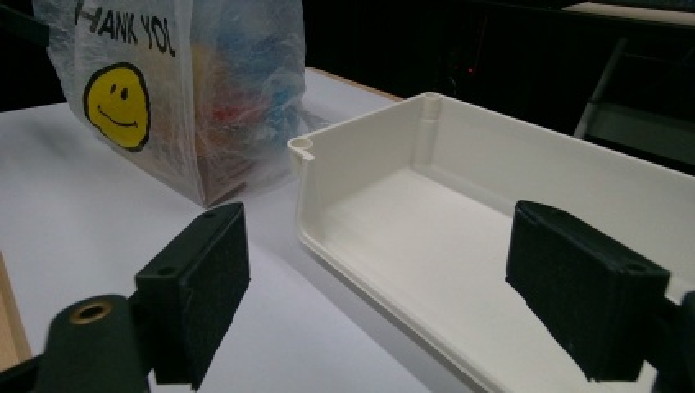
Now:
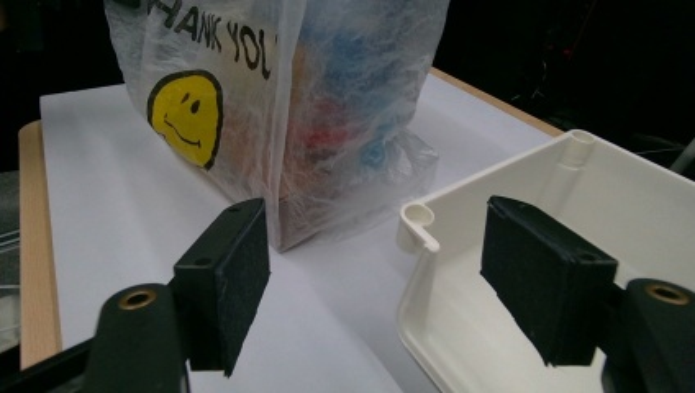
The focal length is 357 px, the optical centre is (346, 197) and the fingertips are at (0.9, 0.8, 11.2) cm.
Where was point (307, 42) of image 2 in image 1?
[199, 24]
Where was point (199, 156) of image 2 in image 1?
[135, 134]
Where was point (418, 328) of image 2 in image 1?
[317, 235]
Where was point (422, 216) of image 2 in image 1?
[304, 144]
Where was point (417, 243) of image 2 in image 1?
[300, 160]
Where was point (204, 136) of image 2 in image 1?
[137, 116]
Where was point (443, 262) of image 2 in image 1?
[337, 199]
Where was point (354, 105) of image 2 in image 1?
[245, 70]
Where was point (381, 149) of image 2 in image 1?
[280, 114]
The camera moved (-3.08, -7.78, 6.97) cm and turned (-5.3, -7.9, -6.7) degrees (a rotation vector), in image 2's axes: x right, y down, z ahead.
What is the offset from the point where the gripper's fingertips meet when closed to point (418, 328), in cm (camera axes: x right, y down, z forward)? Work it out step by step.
In image 1: (317, 235)
Lens distortion: small
Without the rotation = (317, 235) rotated by (5.3, 7.9, 6.7) degrees = (364, 201)
Parallax in y = 201 − 328 = -127 px
Pixels from centre = 201 − 197 = 4 px
Depth = (focal length × move down − pixels from centre × move ahead) ÷ parallax = (357 × (-7.78) − 4 × 6.97) ÷ (-127) = (-2777.46 − 27.88) ÷ (-127) = -2805.34 ÷ (-127) = 22.1 cm
Right of the camera = (x − centre x) × depth ÷ focal length = (418 − 346) × 22.1 ÷ 357 = 4.5 cm
Down from the camera = (y − centre y) × depth ÷ focal length = (328 − 197) × 22.1 ÷ 357 = 8.1 cm
From the fingertips = (right, down, depth) − fingertips = (4.5, 8.1, 22.1) − (0.9, 0.8, 11.2) = (3.6, 7.3, 10.9) cm
Between the fingers? no
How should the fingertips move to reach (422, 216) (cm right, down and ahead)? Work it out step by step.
In image 1: (304, 144)
Lens distortion: small
Without the rotation = (304, 144) rotated by (5.3, 7.9, 6.7) degrees = (362, 108)
Parallax in y = 108 − 216 = -108 px
Pixels from centre = 108 − 197 = -89 px
Depth = (focal length × move down − pixels from centre × move ahead) ÷ parallax = (357 × (-7.78) − (-89) × 6.97) ÷ (-108) = (-2777.46 − (-620.33)) ÷ (-108) = -2157.13 ÷ (-108) = 20.0 cm
Right of the camera = (x − centre x) × depth ÷ focal length = (422 − 346) × 20.0 ÷ 357 = 4.3 cm
Down from the camera = (y − centre y) × depth ÷ focal length = (216 − 197) × 20.0 ÷ 357 = 1.1 cm
From the fingertips = (right, down, depth) − fingertips = (4.3, 1.1, 20.0) − (0.9, 0.8, 11.2) = (3.4, 0.3, 8.8) cm
Between the fingers? no
